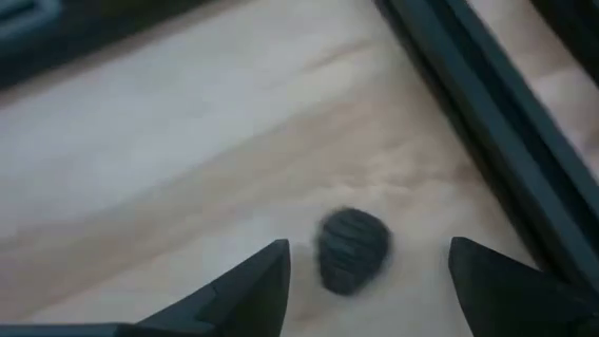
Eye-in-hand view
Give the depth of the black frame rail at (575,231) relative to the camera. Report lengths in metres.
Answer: That's 0.095 m.
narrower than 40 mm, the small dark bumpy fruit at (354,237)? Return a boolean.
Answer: True
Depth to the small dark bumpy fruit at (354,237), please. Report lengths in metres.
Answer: About 0.106 m from the camera.
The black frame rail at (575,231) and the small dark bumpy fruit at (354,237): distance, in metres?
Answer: I'd say 0.062 m.
